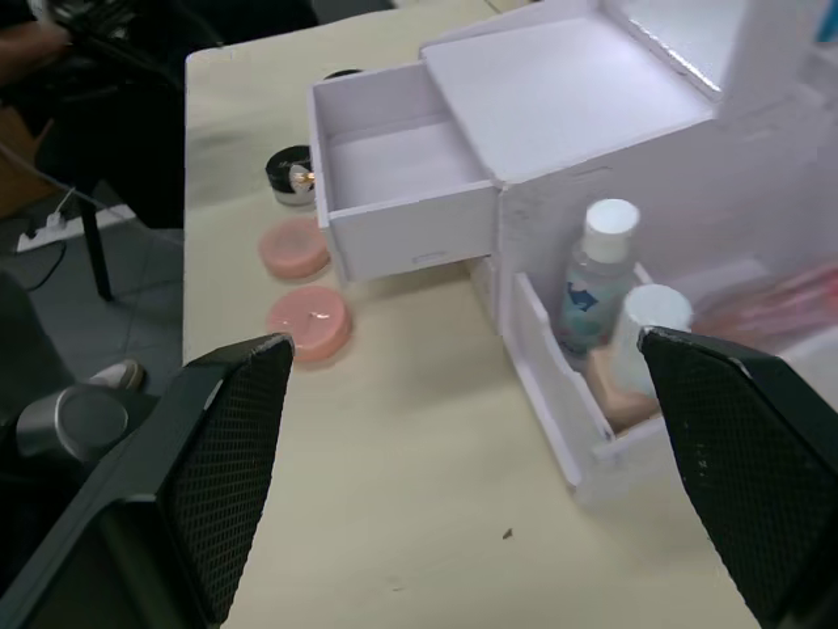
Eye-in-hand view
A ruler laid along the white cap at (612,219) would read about 2.8 centimeters.
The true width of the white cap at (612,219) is 1.9 centimeters.
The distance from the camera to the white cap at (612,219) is 21.9 centimeters.
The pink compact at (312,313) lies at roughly 34.1 centimeters from the camera.
